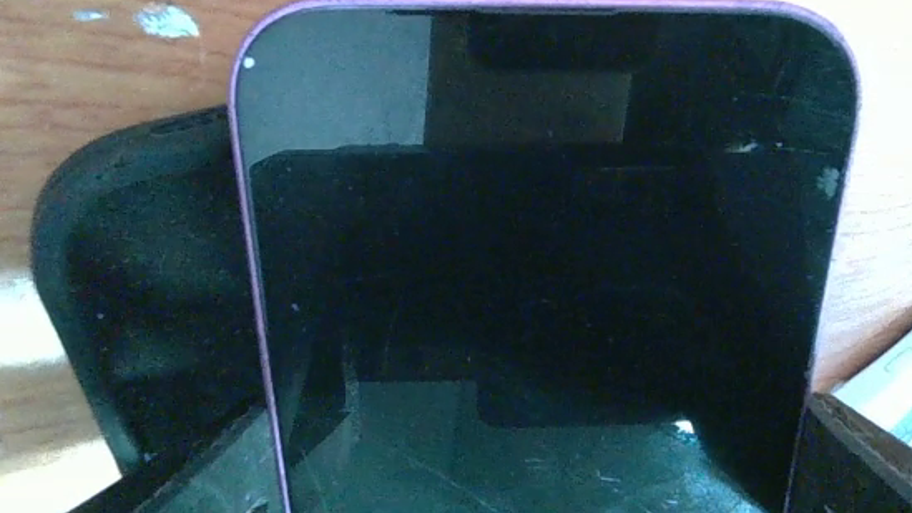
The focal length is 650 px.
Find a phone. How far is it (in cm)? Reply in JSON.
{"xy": [540, 219], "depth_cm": 7.7}
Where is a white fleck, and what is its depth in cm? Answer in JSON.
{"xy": [168, 20], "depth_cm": 7.7}
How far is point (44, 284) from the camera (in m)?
0.077
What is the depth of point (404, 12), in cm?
7.0
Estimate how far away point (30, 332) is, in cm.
8.1
